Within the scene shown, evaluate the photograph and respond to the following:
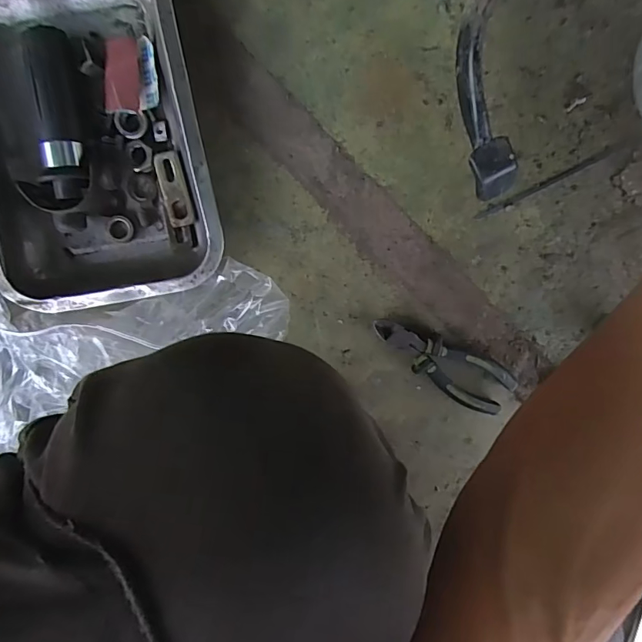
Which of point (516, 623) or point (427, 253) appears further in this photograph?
point (427, 253)

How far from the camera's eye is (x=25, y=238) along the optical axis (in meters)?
0.396

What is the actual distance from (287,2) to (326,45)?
0.045 metres

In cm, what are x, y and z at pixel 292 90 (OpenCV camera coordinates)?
(-2.5, -20.1, 41.0)

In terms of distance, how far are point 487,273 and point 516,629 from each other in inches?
13.49

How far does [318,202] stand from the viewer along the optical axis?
426 mm

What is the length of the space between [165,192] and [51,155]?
0.088 m

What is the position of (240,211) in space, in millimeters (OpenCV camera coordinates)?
(-73, -99, 424)

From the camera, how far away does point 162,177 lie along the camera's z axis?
400 millimetres

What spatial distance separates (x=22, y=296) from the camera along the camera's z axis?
1.264 ft

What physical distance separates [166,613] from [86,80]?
0.415 metres

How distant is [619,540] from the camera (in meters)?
0.183

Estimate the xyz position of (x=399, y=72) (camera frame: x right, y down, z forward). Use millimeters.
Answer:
(68, -215, 407)

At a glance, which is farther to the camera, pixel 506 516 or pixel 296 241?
pixel 296 241

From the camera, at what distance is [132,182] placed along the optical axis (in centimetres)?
40.5

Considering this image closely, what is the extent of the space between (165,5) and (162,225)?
0.166 m

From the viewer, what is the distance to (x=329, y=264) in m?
0.438

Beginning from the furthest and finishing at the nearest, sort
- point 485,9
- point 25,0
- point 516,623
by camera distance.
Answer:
point 25,0, point 485,9, point 516,623

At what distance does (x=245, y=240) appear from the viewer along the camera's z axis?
1.402 feet

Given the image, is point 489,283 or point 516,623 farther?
point 489,283

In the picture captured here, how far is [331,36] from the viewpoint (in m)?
0.398

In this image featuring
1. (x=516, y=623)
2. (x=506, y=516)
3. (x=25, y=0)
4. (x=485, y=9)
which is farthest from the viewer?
(x=25, y=0)

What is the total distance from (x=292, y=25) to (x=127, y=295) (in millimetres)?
266
